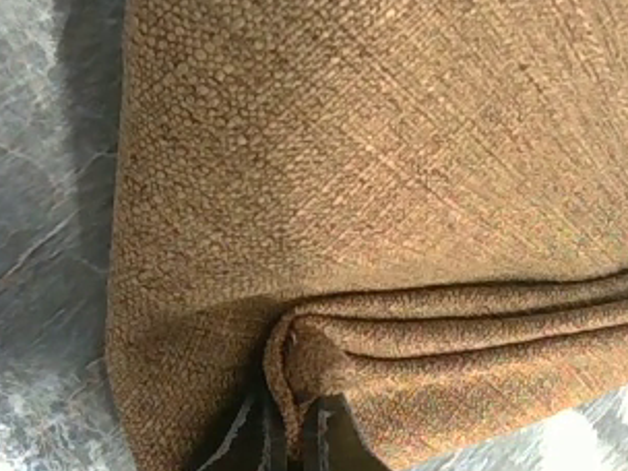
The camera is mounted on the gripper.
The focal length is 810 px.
1. What is the distance between the camera and point (248, 197)?
~4.6 inches
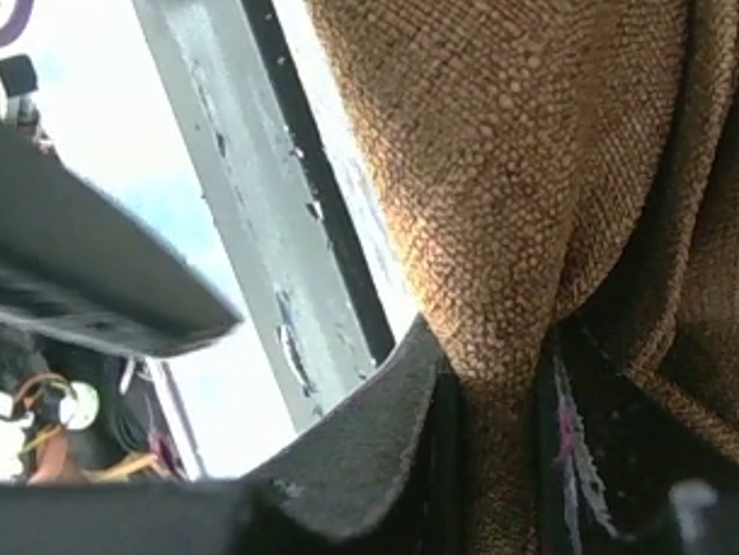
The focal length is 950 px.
2. What is the distance between the camera and point (262, 401)?
~17.1 inches
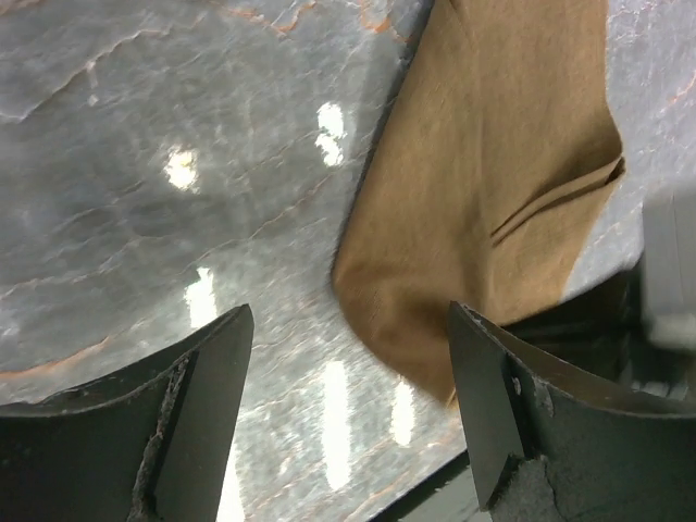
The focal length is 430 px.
3. What is the distance between the camera and point (234, 269)?
~6.8 inches
